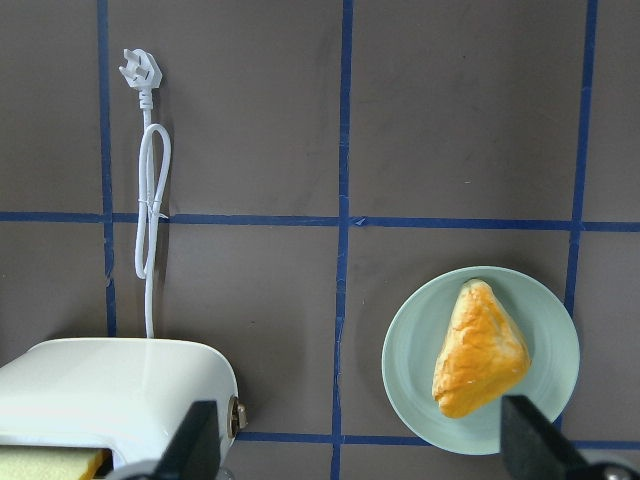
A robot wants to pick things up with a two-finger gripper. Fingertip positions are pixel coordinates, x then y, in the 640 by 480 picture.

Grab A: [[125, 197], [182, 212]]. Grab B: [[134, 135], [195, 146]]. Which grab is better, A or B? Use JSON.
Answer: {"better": "A", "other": "off_balance"}

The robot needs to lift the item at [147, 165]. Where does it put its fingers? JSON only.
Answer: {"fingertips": [[124, 212], [182, 224]]}

